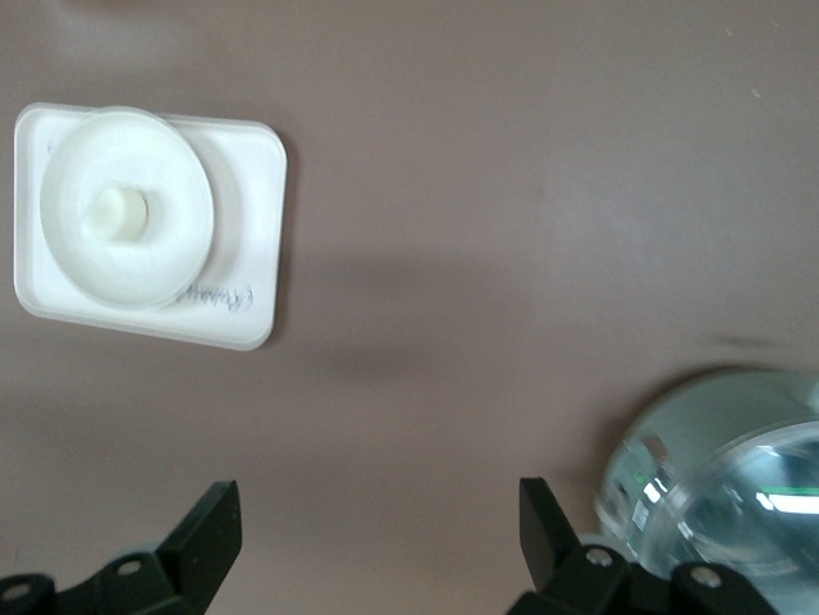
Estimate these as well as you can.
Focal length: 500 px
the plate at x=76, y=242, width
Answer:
Something like 19.0 cm.
